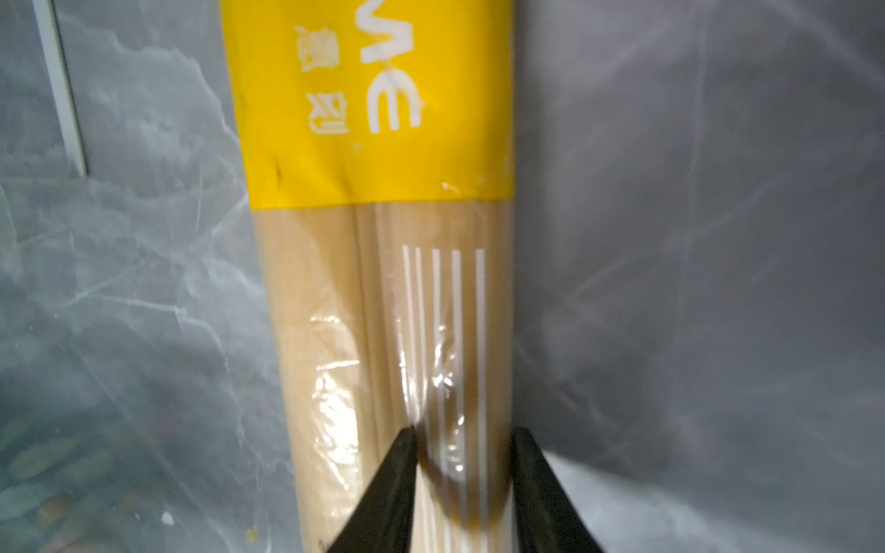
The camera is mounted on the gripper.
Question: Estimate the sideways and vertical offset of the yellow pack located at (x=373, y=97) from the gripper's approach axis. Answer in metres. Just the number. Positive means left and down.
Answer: 0.019, -0.088

